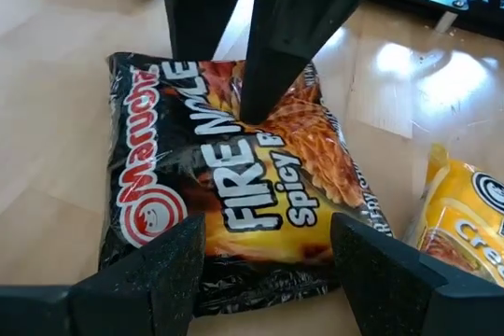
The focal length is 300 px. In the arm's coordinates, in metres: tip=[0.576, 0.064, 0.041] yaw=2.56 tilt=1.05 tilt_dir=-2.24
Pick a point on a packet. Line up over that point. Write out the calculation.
Packet: at (228, 177)
Spot straight below the gripper: (264, 227)
Error right in the picture ≈ -0.015 m
Error up in the picture ≈ 0.019 m
Picture right, in the arm's axes = (cos(yaw), sin(yaw)) = (cos(2.56), sin(2.56)) = (-0.836, 0.549)
Picture up, in the arm's axes = (-sin(yaw), cos(yaw)) = (-0.549, -0.836)
Move = error right × picture right + error up × picture up = -0.015 × (-0.836, 0.549) + 0.019 × (-0.549, -0.836) = (0.002, -0.024) m
Target = tip + move = (0.576, 0.064) + (0.002, -0.024) = (0.578, 0.040) m
Distance to move = √(0.002² + (-0.024)²) = 0.024 m
Already lined up (within 0.02 m)? 0.024 ≥ 0.02, so no
